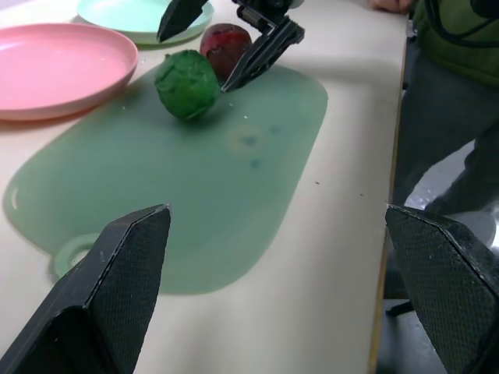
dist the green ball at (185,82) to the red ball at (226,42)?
9.0cm
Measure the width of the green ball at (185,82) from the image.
5.2cm
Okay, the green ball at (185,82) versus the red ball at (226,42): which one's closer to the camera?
The green ball
